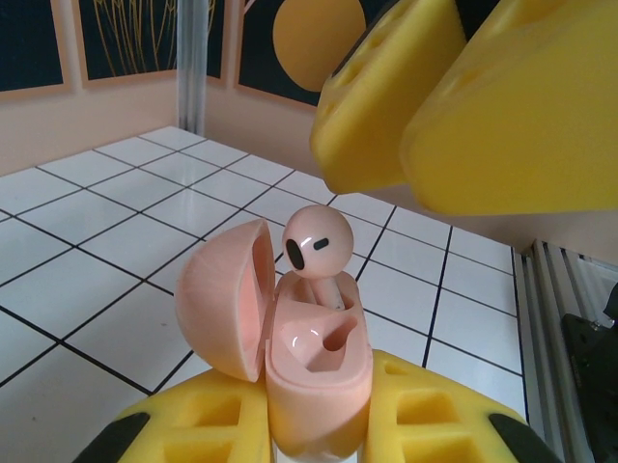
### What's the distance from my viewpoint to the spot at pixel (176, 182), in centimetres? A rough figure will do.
approx. 60 centimetres

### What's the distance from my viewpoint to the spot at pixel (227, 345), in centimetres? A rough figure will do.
approx. 6 centimetres

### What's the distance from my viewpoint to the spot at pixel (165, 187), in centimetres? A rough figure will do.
approx. 58 centimetres

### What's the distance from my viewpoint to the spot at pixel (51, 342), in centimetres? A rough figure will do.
approx. 33 centimetres

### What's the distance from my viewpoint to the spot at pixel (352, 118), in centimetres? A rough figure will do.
approx. 9 centimetres

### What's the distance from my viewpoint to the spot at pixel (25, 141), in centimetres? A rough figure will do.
approx. 54 centimetres

